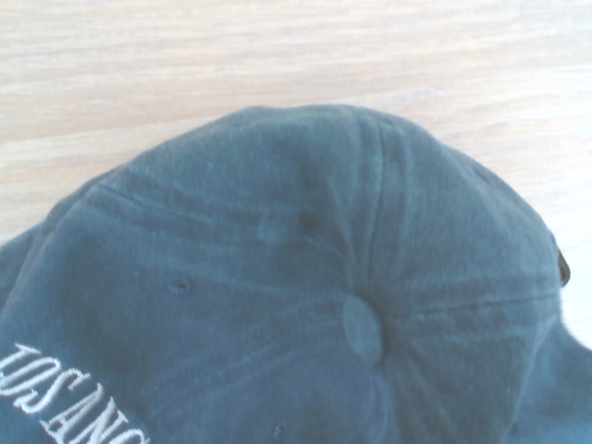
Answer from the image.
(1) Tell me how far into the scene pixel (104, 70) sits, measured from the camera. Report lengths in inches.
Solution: 7.8 in
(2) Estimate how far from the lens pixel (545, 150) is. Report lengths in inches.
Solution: 8.1 in
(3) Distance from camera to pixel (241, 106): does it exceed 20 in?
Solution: no
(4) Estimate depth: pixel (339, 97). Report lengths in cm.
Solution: 20.3 cm
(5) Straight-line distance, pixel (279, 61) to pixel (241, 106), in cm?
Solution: 2.1 cm
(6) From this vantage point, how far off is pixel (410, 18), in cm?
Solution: 20.4 cm
